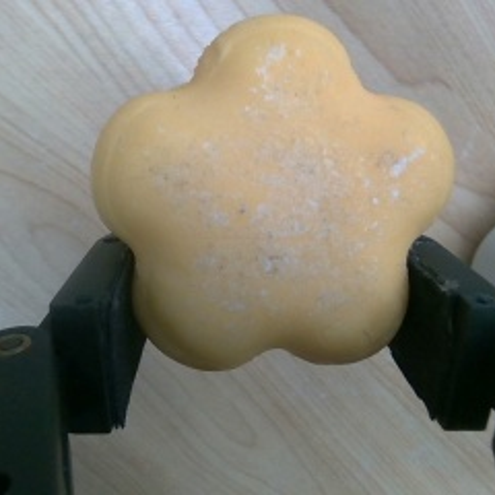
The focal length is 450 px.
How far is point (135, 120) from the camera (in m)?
0.07
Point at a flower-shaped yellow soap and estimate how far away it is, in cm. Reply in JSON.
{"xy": [271, 178], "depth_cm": 7.0}
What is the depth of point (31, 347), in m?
0.07
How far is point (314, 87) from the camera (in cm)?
6.9
